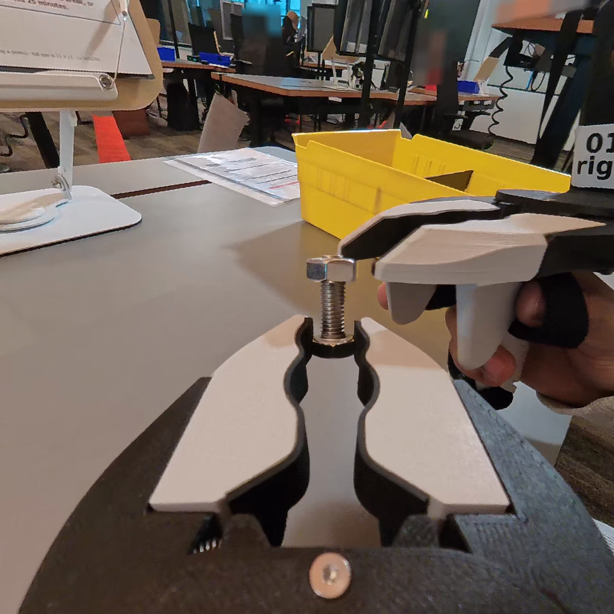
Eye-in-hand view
distance from camera to the spot at (316, 463) (centimetres) = 19.0
distance from camera to the spot at (60, 418) (centimetres) = 21.2
Euclidean distance the spot at (399, 256) to the spot at (21, 444) (centimetres) = 22.6
the spot at (410, 159) depth (from camera) (centimetres) = 54.2
the spot at (55, 155) minus the spot at (399, 256) depth (centimetres) = 169.4
the spot at (139, 335) distance from viewpoint (centimetres) = 27.9
